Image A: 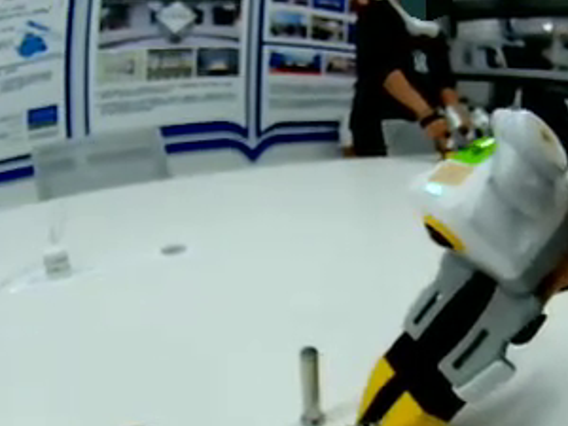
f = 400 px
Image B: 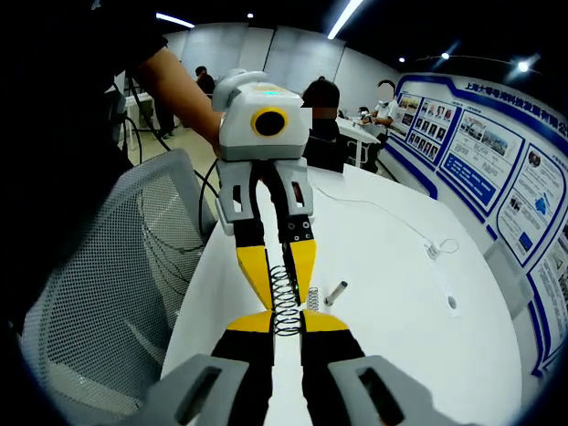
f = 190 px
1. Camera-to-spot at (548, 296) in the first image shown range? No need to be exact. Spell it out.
seventeen centimetres
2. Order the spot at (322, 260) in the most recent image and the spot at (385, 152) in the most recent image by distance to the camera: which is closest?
the spot at (322, 260) in the most recent image
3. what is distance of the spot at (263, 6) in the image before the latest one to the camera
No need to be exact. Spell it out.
two hundred twenty-four centimetres
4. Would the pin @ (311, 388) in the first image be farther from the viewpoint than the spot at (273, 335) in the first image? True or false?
false
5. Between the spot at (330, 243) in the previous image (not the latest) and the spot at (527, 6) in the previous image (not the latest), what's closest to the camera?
the spot at (330, 243) in the previous image (not the latest)
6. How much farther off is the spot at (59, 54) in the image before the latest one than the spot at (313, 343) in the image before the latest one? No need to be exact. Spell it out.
one hundred forty-five centimetres
